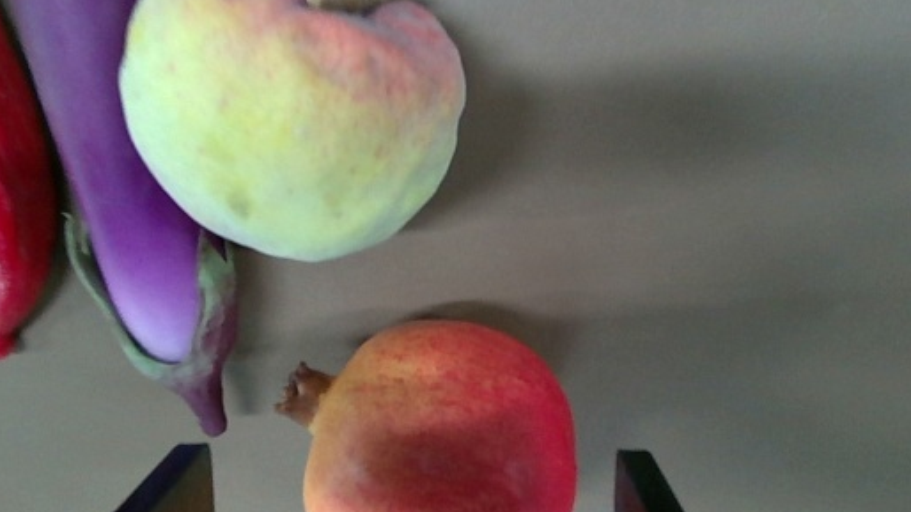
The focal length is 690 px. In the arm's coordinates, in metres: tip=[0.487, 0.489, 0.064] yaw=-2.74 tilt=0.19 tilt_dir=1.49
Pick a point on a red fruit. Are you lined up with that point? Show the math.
Red fruit: at (440, 461)
Where the gripper would land: (420, 465)
Gap right in the picture ≈ 0.005 m
Gap up in the picture ≈ 0.001 m
Picture right, in the arm's axes = (cos(yaw), sin(yaw)) = (cos(-2.74), sin(-2.74)) = (-0.920, -0.391)
Picture up, in the arm's axes = (-sin(yaw), cos(yaw)) = (0.391, -0.920)
Move = gap right × picture right + gap up × picture up = 0.005 × (-0.920, -0.391) + 0.001 × (0.391, -0.920) = (-0.004, -0.003) m
New position = tip + move = (0.487, 0.489) + (-0.004, -0.003) = (0.483, 0.486) m
Length of the move = √((-0.004)² + (-0.003)²) = 0.005 m
Lined up (within 0.02 m)? 0.005 < 0.02, so yes
